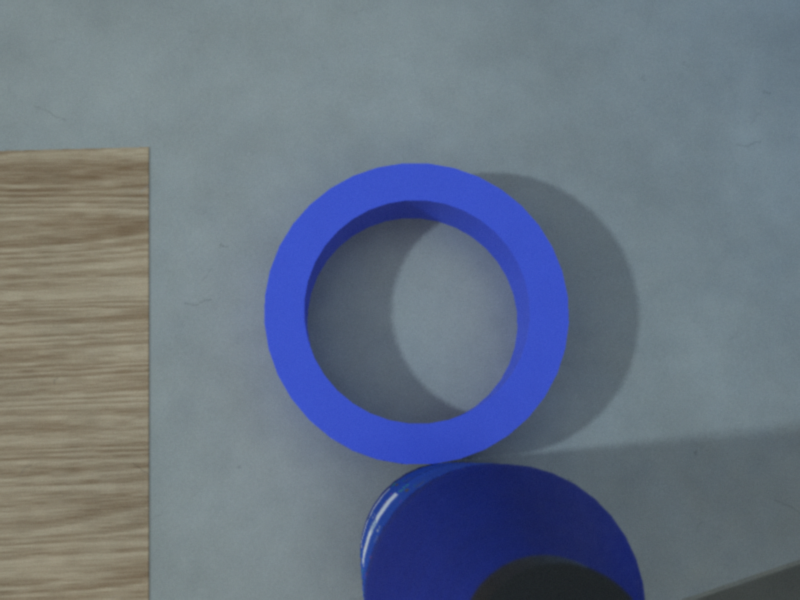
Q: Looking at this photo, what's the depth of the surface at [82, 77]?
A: 34.0 centimeters
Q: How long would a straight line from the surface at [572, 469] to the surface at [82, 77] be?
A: 22.9 centimeters
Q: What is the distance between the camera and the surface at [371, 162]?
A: 34.1 centimeters
